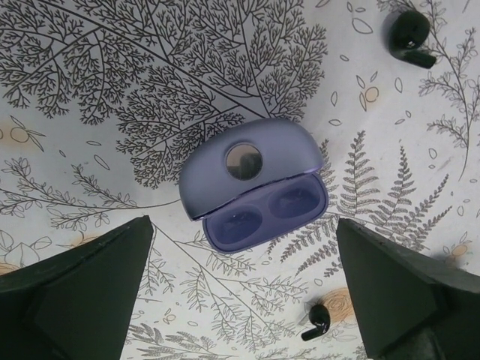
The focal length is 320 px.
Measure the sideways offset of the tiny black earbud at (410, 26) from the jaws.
right by 2.7 inches
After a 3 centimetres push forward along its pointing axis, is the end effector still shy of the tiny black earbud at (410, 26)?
yes
